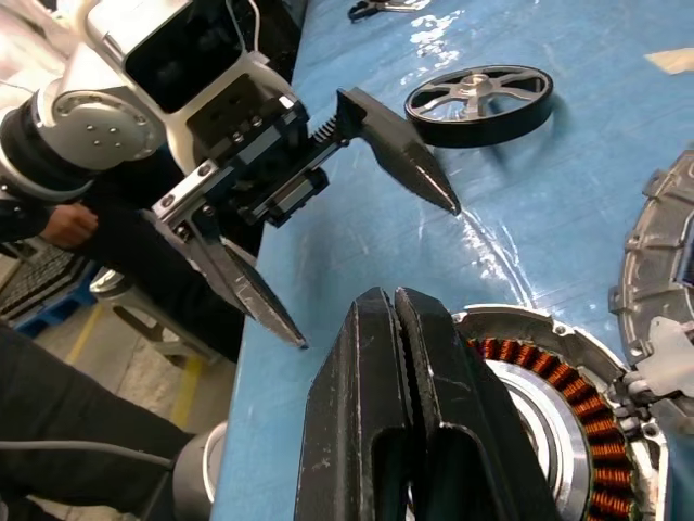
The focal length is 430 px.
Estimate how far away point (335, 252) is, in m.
0.262
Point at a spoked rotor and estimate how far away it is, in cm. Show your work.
Position in the image: (480, 103)
Endpoints: (406, 115), (548, 99)
Span in pixels = sqrt((548 - 406)^2 + (115 - 99)^2) = 143 px
True span ≈ 7.7 cm
Depth = focal length * true span / span in pixels = 430 * 7.7 / 143 = 23.2 cm
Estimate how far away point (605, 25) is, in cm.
26.4
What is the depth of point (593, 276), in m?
0.166
